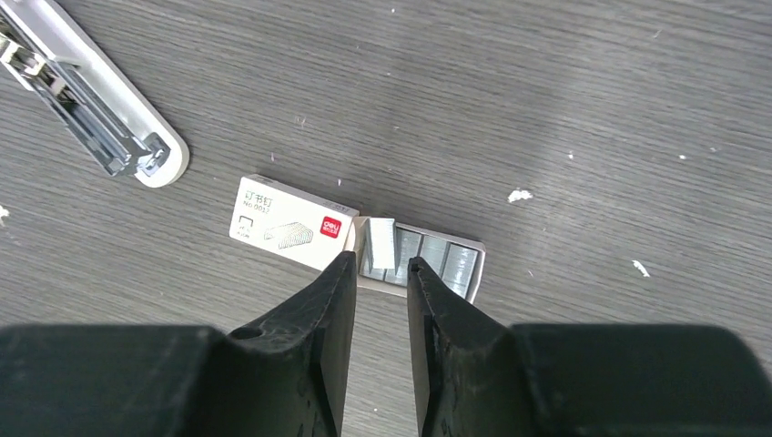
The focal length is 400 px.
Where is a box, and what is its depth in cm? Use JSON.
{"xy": [288, 222], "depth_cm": 17.8}
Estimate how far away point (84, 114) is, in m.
0.169
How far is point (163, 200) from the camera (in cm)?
20.2
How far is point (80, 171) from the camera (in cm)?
20.5
